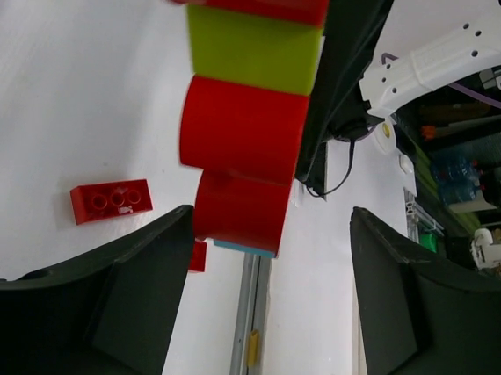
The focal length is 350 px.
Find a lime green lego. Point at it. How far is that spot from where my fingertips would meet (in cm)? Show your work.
Where the fingertips would meet: pixel (267, 215), depth ≈ 14.9 cm
Lime green lego: pixel (239, 48), depth ≈ 8.5 cm
Ahead = object depth - fingertip depth = 8.5 - 14.9 = -6.4 cm
Right of the fingertips ≈ -0.4 cm
Down from the fingertips ≈ -4.8 cm
Total distance = sqrt(ahead^2 + right^2 + down^2) = sqrt((-6.4)^2 + (-0.4)^2 + (-4.8)^2) = 8.0 cm
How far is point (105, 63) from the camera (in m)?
0.36
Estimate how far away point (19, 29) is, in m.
0.30
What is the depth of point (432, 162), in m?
4.21
